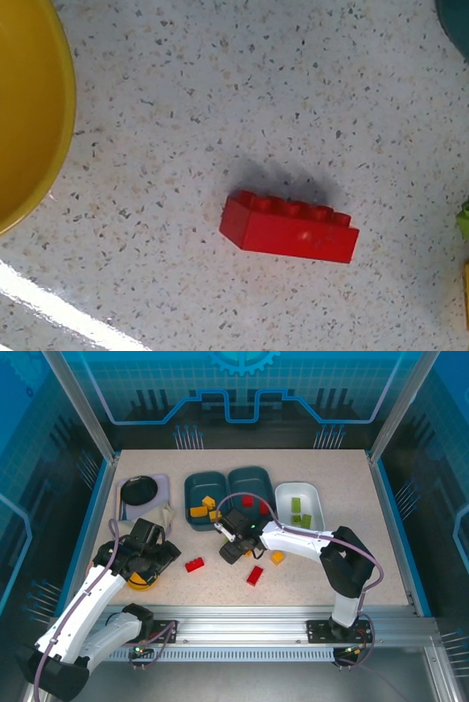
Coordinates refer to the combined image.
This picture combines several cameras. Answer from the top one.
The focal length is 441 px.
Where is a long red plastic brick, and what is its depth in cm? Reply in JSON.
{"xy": [291, 226], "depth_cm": 21.0}
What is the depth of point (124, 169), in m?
0.207
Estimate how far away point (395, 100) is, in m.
0.245
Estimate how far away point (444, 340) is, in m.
0.319
